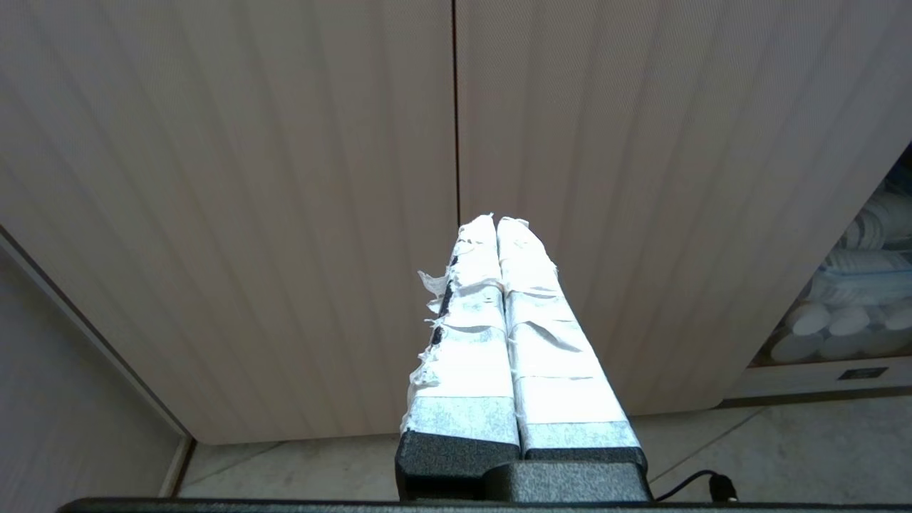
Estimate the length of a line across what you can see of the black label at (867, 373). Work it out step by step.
Physical span ~ 6.7 cm
Opposite edges: (841, 375), (884, 372)
Span in pixels = sqrt((884 - 841)**2 + (375 - 372)**2) = 43 px
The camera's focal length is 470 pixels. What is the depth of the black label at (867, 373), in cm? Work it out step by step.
Depth = focal length * physical span / span in pixels = 470 * 6.7 / 43 = 73.2 cm
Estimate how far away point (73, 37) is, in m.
0.316
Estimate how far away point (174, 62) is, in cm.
32.9
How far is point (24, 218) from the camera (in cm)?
42.8
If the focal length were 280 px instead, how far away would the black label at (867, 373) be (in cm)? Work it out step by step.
Depth = focal length * physical span / span in pixels = 280 * 6.7 / 43 = 43.6 cm
